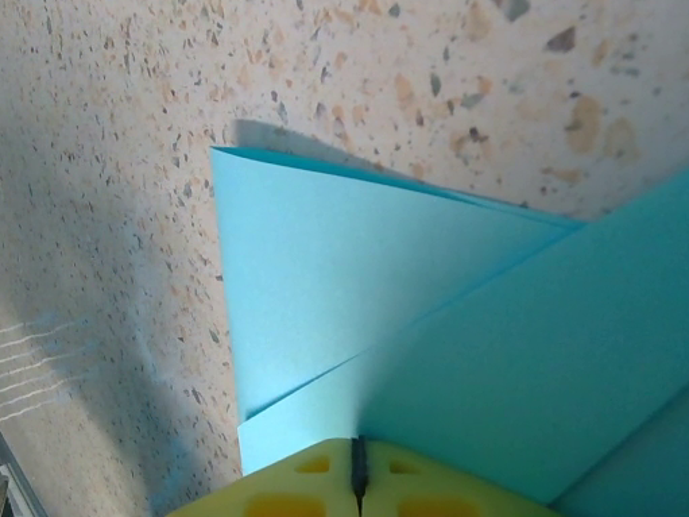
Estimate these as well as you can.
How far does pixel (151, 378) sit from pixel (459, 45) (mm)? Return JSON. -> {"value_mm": 144}
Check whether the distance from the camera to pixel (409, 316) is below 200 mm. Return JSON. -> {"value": true}
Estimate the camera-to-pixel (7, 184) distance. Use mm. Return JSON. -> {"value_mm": 252}
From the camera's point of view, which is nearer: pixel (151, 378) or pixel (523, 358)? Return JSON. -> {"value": "pixel (523, 358)"}
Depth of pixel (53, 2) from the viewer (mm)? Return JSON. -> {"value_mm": 154}
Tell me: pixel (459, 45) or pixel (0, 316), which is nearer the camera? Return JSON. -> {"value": "pixel (459, 45)"}
